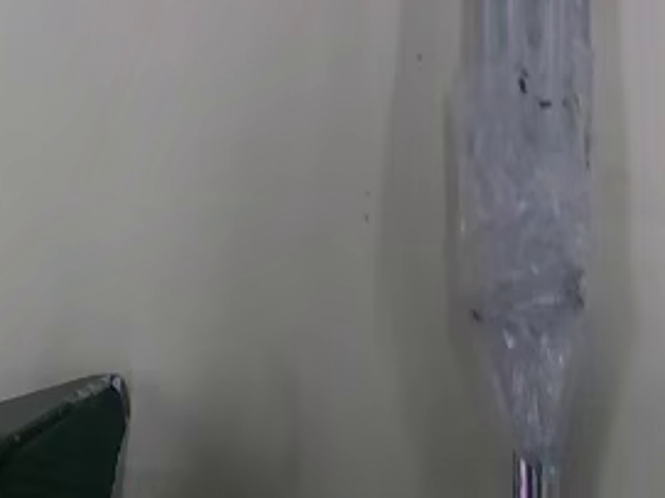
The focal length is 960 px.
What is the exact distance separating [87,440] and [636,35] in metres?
0.077

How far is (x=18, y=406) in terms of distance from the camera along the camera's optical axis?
3.40 inches

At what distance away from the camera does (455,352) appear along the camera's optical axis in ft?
0.350

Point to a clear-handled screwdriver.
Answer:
[531, 187]

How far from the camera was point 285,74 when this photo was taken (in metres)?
0.117

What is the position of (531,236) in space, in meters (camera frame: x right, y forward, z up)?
(0.021, 0.100, 0.001)

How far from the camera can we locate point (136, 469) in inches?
4.18

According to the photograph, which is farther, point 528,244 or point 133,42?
point 133,42

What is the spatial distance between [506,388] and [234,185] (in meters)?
0.040

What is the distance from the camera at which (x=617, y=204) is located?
0.109 metres

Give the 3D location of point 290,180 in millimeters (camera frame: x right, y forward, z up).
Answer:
(-5, 114, 8)

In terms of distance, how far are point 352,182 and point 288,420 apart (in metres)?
0.028

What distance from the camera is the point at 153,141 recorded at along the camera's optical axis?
0.381 ft

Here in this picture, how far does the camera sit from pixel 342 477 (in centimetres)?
10.4

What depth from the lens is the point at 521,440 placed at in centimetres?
9.8

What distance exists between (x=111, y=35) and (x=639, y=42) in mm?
63
